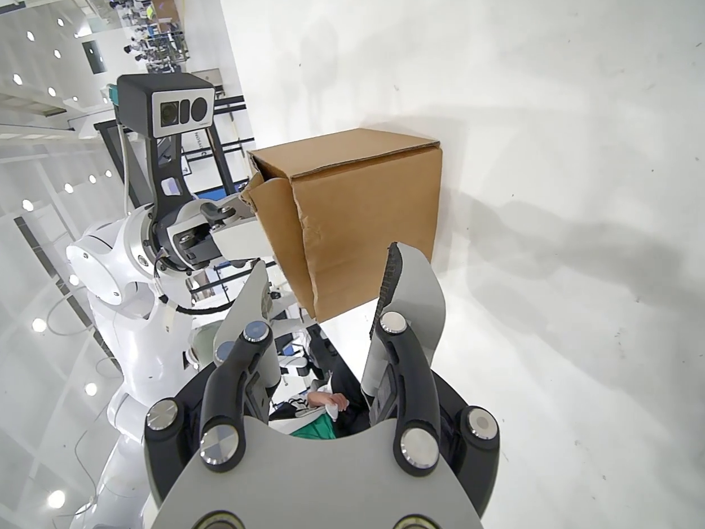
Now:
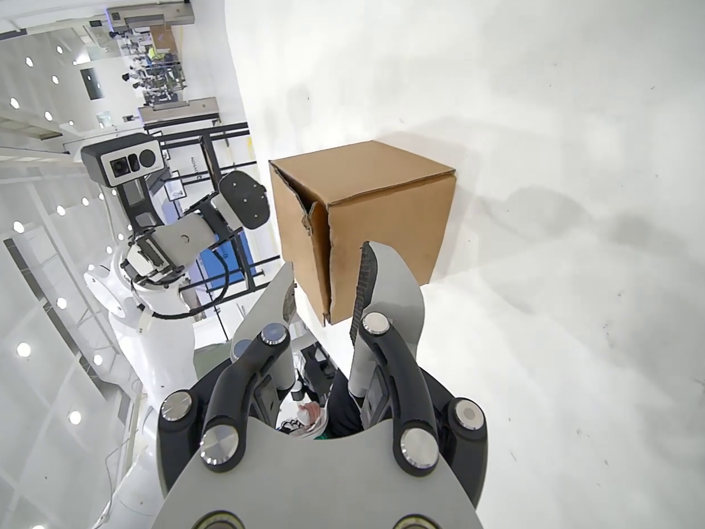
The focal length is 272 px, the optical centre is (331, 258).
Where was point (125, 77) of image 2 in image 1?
[127, 49]
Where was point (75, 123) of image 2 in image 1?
[79, 98]
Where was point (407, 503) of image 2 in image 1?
on the gripper
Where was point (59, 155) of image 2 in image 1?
[64, 132]
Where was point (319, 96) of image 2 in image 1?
[313, 64]
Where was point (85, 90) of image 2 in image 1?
[88, 64]
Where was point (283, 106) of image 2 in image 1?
[278, 77]
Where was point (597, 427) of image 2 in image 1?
[602, 443]
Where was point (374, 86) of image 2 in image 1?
[371, 52]
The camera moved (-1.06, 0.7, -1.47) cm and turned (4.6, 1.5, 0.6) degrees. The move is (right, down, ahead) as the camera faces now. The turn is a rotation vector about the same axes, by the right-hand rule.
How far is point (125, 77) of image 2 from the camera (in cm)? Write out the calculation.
In image 1: (127, 49)
Lens distortion: too large to triangulate
Depth by eye ≈ 429.0 cm
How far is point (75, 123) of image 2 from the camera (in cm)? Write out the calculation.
In image 1: (79, 98)
Lens distortion: too large to triangulate
Depth by eye ≈ 441.9 cm
